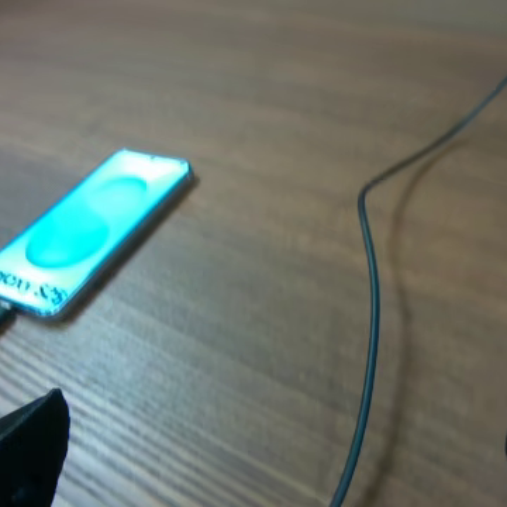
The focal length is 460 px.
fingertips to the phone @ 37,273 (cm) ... 21.6
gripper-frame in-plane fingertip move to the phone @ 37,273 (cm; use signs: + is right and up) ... [-14.3, -4.7]
